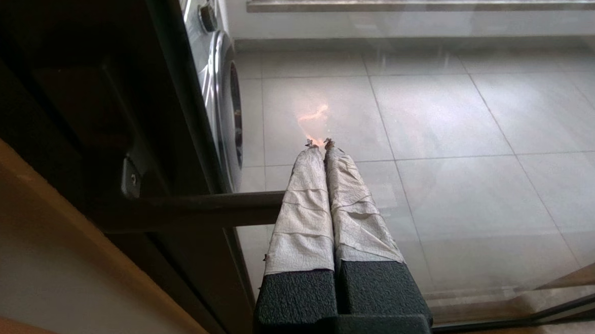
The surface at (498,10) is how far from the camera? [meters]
1.886 meters

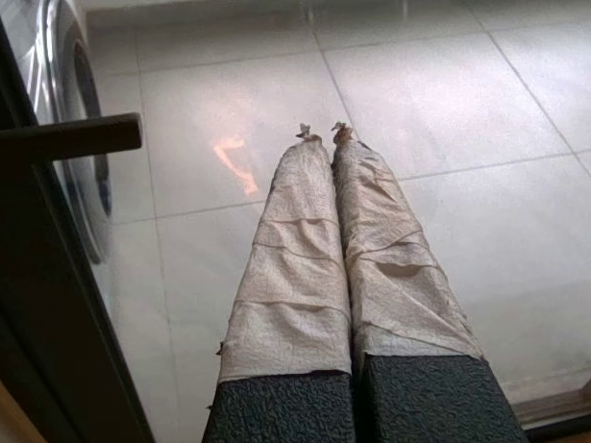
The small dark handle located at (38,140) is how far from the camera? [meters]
0.291 meters

